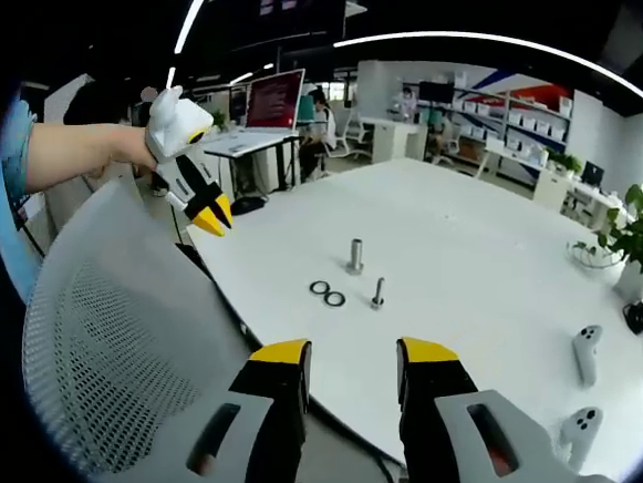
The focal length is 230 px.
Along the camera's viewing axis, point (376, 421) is 20.4 cm out.
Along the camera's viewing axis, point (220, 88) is 464.7 cm out.
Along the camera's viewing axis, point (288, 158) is 229.9 cm out.
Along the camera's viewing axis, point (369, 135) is 386.5 cm out.
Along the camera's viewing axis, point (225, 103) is 484.1 cm out.
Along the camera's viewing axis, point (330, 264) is 45.4 cm out.
